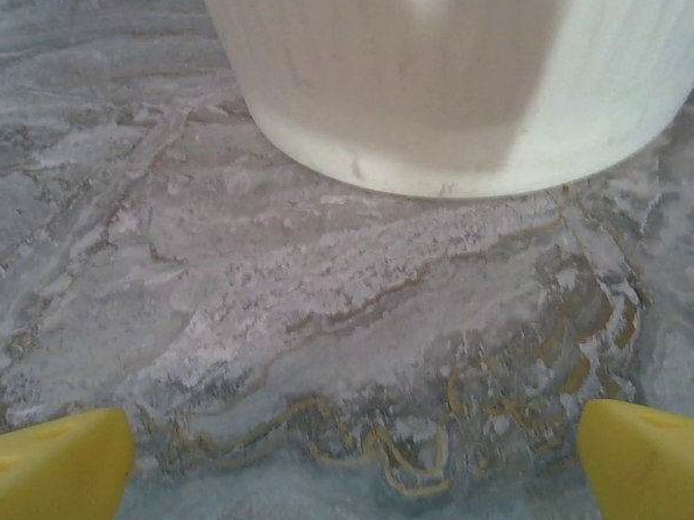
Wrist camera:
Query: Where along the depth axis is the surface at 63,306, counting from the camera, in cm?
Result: Around 16.7 cm.
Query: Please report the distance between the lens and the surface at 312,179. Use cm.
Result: Around 19.4 cm.
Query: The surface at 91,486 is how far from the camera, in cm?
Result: Around 8.2 cm.
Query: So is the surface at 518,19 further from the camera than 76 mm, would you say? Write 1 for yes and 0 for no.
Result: 1
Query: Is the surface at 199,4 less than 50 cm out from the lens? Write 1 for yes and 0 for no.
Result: 1
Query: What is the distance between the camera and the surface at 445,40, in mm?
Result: Around 124 mm.
